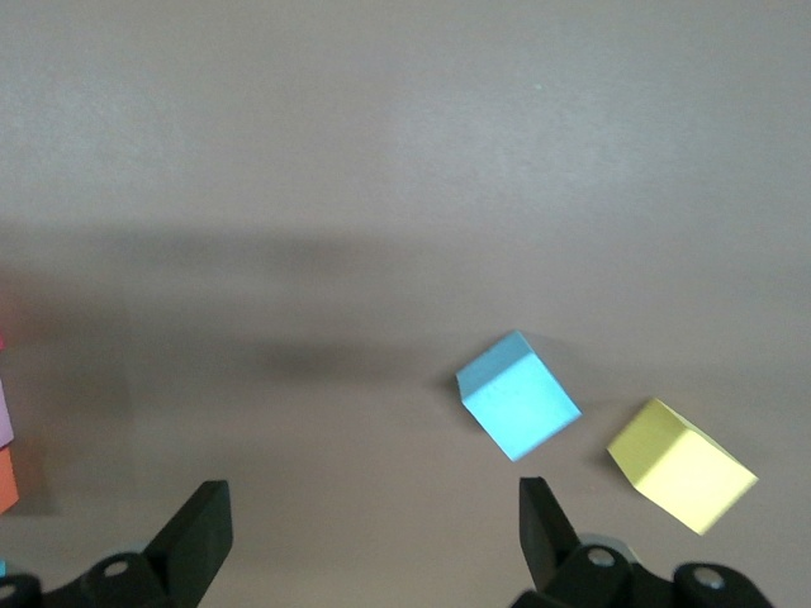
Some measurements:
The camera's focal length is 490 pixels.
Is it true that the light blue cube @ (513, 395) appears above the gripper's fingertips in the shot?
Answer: yes
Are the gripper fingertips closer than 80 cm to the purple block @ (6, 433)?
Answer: yes
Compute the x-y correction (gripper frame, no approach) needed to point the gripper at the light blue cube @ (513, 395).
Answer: right: 8.5 cm, down: 2.3 cm
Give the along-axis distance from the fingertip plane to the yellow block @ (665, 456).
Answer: ~17.1 cm
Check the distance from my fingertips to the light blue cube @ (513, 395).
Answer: ~19.5 cm
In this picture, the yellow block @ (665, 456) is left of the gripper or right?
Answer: right
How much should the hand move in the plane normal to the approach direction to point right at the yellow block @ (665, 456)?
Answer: right: 19.4 cm, down: 6.7 cm
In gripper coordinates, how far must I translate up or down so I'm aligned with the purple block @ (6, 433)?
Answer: down: 8.1 cm
